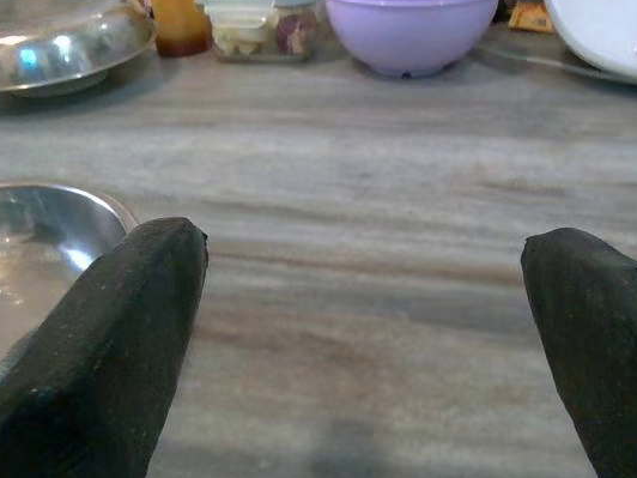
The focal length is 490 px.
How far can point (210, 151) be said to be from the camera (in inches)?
11.85

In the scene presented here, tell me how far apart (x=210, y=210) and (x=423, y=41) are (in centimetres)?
20.4

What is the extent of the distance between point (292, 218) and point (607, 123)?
21.4 centimetres

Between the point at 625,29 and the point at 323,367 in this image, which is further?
the point at 625,29

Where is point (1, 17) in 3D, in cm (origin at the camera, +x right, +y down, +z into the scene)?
(-24.3, -17.0, 37.7)

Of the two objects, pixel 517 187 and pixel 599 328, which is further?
pixel 517 187

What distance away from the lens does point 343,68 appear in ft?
1.320

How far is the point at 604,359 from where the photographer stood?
7.1 cm

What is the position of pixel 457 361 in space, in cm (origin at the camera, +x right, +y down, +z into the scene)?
(4.8, 4.2, 16.6)

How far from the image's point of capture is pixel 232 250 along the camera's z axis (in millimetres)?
222

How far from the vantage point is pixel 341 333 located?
0.179 m

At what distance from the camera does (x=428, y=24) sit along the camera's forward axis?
0.332m

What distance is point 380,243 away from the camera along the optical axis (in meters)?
0.219

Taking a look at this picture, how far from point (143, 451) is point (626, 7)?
0.377 metres

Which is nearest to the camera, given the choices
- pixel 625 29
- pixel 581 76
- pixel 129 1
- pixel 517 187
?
pixel 517 187

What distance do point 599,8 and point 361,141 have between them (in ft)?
0.622

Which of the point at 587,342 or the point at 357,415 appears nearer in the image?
the point at 587,342

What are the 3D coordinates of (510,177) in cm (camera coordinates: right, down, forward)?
(10.3, -3.3, 25.7)

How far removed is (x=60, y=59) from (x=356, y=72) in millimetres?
224

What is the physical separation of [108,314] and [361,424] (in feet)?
0.342

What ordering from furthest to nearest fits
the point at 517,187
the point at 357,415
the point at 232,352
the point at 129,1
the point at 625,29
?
the point at 129,1 → the point at 625,29 → the point at 517,187 → the point at 232,352 → the point at 357,415

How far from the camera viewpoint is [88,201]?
0.693ft

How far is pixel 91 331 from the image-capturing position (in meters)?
0.063
